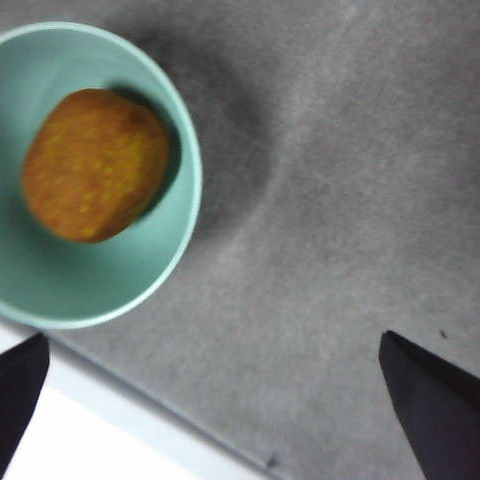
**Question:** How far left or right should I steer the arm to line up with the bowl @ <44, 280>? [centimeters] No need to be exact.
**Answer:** Probably 8 centimeters left.

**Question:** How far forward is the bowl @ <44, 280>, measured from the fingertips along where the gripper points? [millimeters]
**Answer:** Around 81 millimeters forward.

